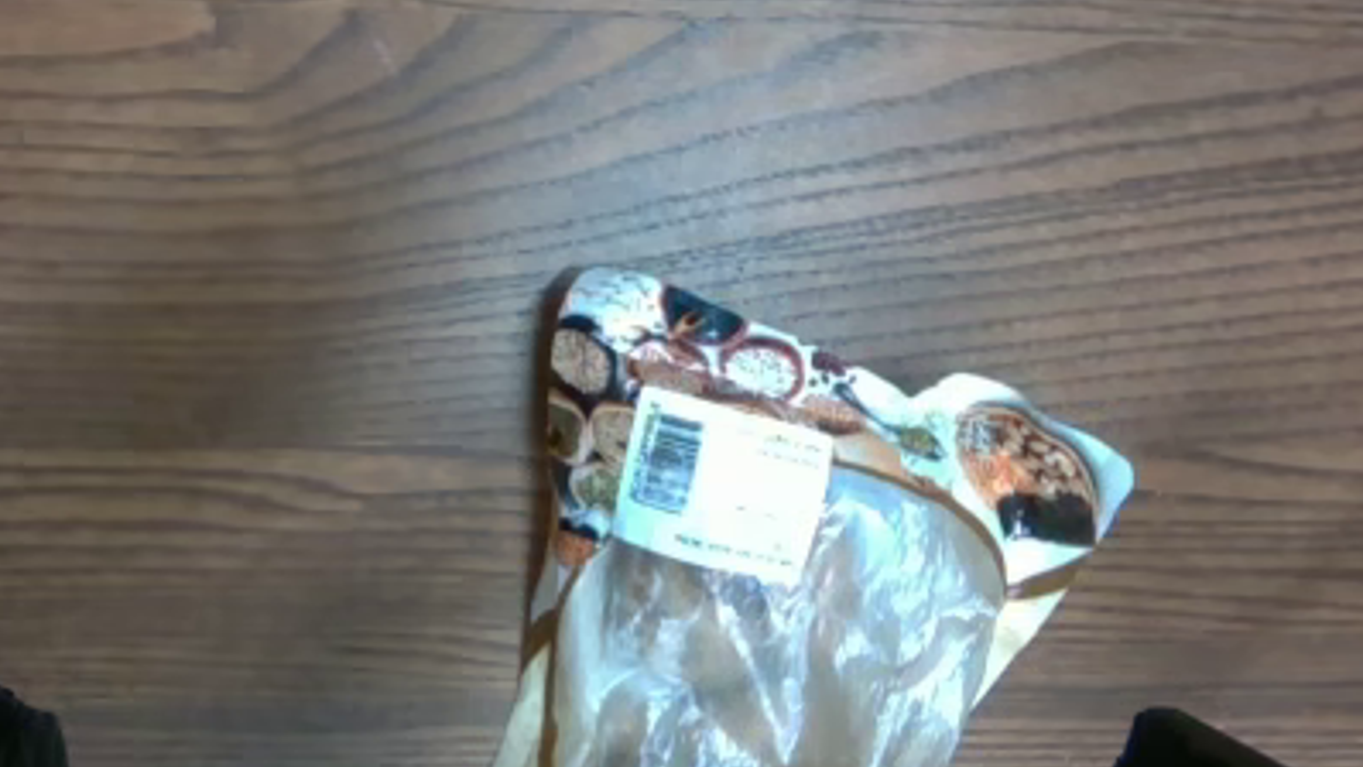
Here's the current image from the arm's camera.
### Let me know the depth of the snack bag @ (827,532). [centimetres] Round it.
about 27 cm

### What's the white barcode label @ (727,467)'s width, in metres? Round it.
about 0.05 m

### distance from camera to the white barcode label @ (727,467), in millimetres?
about 271 mm

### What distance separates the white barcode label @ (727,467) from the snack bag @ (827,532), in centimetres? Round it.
about 3 cm

